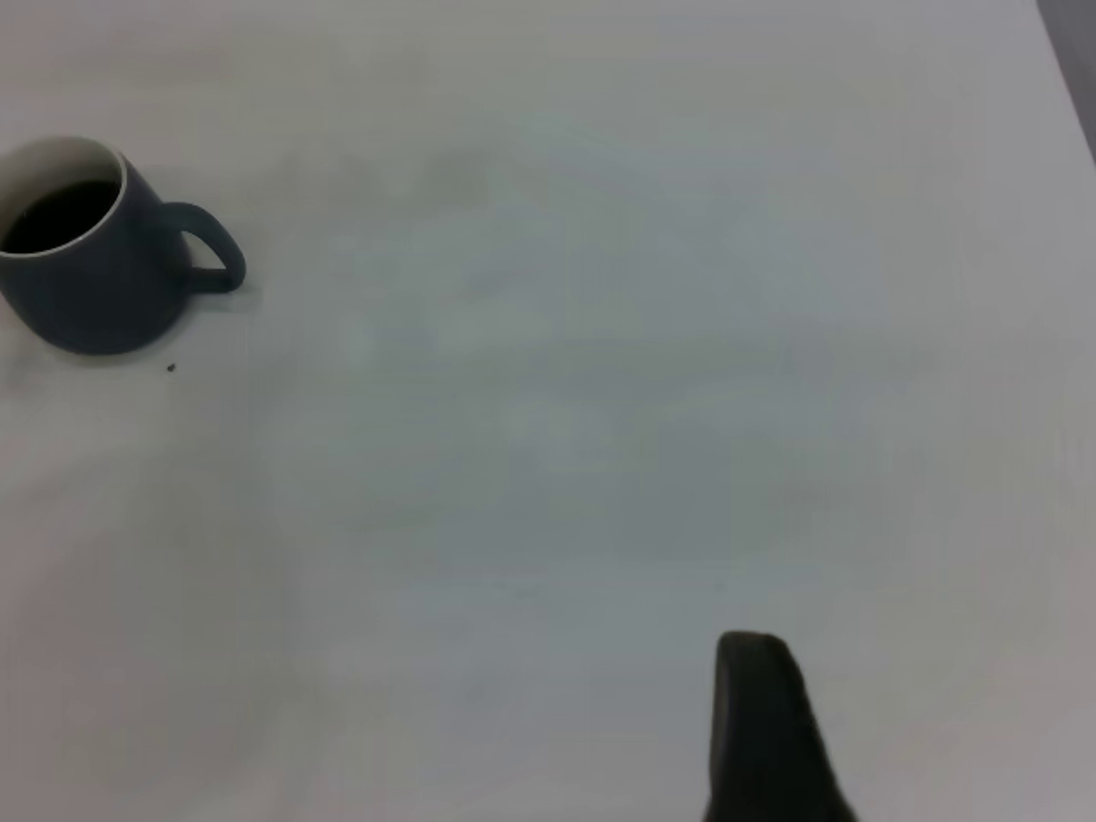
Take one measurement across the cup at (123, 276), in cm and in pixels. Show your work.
Real size ≈ 9.8 cm
Edge pixels: (123, 158), (123, 351)
Size in the image = 351 − 158 = 193 px
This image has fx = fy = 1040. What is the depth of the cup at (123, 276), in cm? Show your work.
Distance = focal length × real size ÷ size in the image = 1040 × 9.8 ÷ 193 = 52.8 cm
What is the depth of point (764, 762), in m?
0.093
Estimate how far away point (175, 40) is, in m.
0.654
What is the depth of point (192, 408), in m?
0.534
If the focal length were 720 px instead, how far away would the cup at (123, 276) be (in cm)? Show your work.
Distance = focal length × real size ÷ size in the image = 720 × 9.8 ÷ 193 = 36.6 cm
